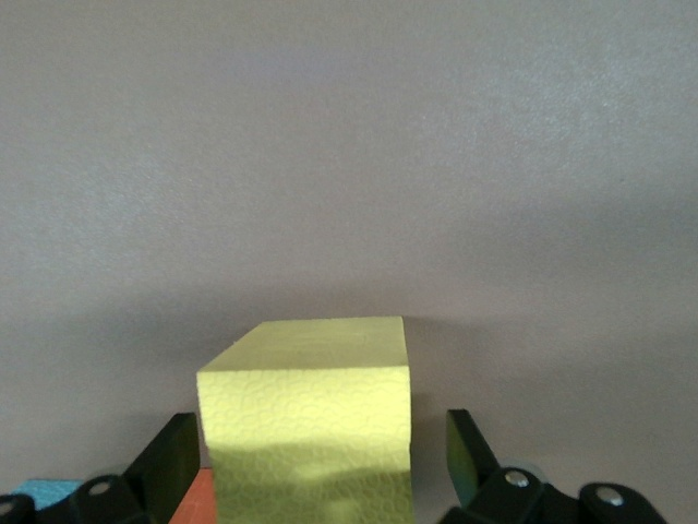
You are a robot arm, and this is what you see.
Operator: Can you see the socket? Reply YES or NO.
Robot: NO
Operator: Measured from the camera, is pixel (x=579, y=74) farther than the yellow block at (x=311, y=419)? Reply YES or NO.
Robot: YES
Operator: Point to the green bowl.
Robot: I don't see any green bowl in this image.
